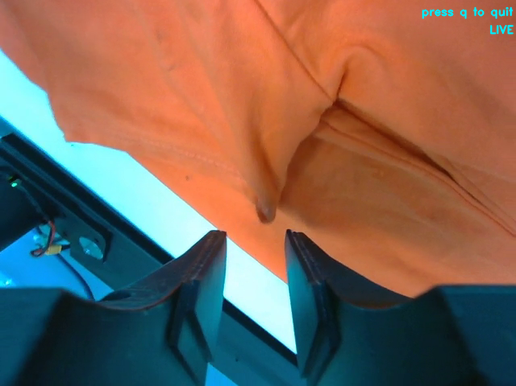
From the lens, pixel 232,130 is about 13.5 centimeters away.
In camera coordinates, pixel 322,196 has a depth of 14.9 centimeters.
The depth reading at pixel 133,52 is 15.2 centimeters.
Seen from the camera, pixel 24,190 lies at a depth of 29.8 centimeters.
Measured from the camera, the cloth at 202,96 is 13.9 centimeters away.
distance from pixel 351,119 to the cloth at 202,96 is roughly 6.4 centimeters
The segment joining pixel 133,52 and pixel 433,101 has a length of 13.3 centimeters.
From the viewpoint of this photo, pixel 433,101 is 10.5 centimeters away.
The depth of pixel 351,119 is 12.3 centimeters.
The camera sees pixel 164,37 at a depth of 13.3 centimeters.
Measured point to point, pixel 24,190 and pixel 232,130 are 26.7 centimeters apart.
